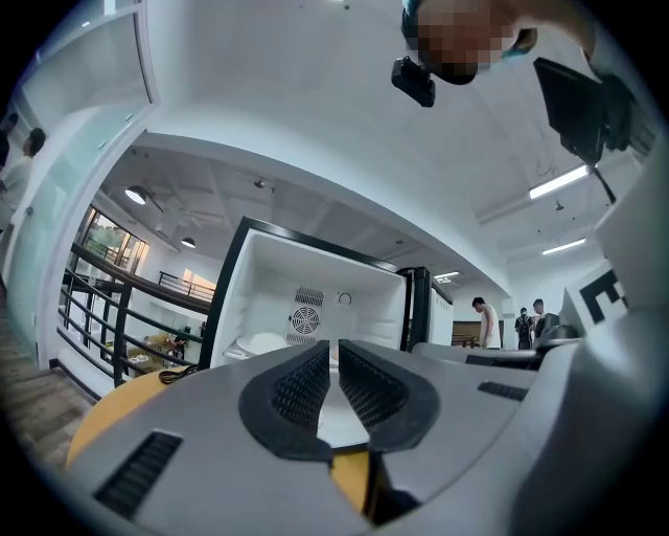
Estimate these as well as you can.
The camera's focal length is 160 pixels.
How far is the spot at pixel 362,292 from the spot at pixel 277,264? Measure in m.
0.28 m

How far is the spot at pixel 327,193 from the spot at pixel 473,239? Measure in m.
2.81 m

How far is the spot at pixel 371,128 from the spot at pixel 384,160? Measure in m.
0.69 m

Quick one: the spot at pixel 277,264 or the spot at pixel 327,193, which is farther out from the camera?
the spot at pixel 327,193

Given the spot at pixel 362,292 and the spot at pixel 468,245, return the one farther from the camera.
the spot at pixel 468,245

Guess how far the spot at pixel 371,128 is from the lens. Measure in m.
1.81 m

